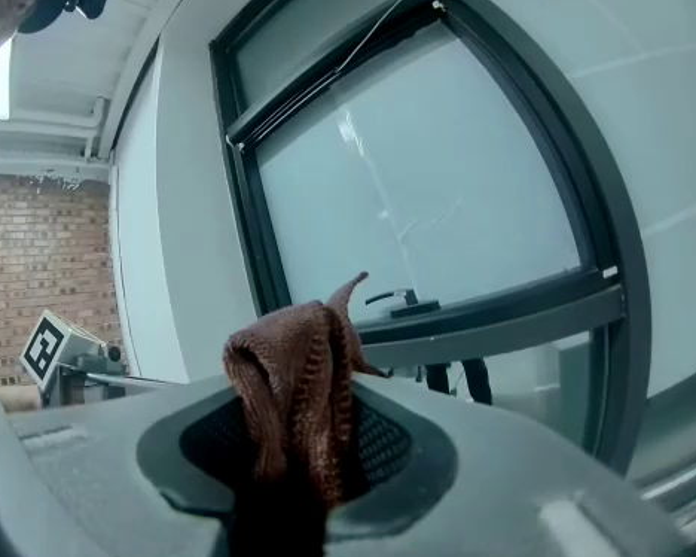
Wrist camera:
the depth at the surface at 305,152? Around 67.4cm.
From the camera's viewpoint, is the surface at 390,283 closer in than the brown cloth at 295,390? No.
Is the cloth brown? Yes, the cloth is brown.
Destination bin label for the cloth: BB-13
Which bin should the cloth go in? Bin BB-13
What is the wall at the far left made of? Brick
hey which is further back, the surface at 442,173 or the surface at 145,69 The surface at 145,69.
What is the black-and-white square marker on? The marker is on a white, box-like object.
